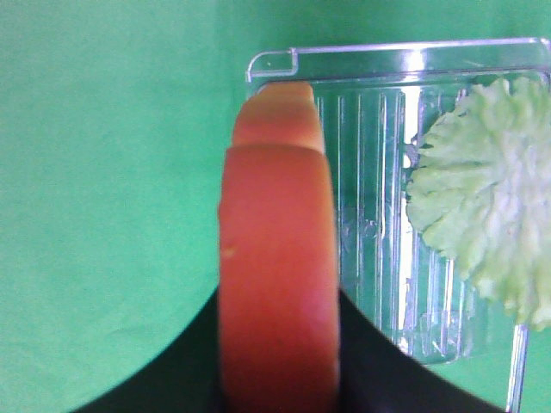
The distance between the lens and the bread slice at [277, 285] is 6 cm.
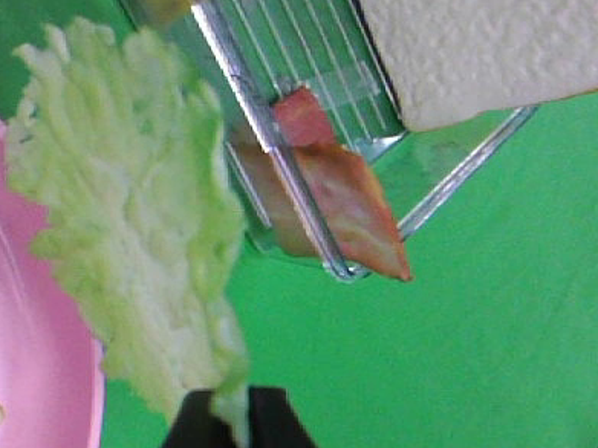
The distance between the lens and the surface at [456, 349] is 37 cm.
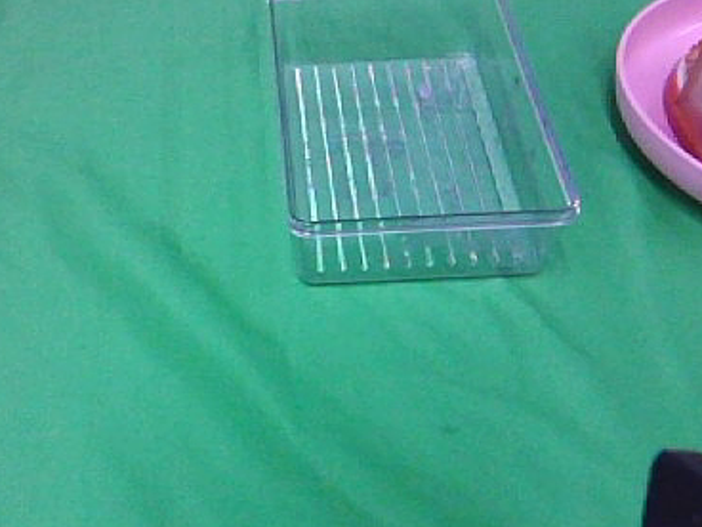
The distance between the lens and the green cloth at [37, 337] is 43 cm.
